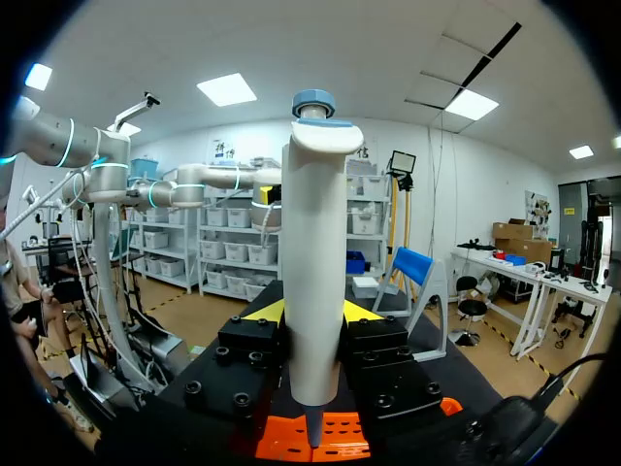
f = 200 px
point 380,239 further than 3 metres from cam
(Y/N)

N.

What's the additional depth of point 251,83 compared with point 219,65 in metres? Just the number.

0.42

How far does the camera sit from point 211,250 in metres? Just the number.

2.34

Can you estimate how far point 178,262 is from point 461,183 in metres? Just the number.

4.60

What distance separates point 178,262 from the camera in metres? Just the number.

2.67

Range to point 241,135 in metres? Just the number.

2.84

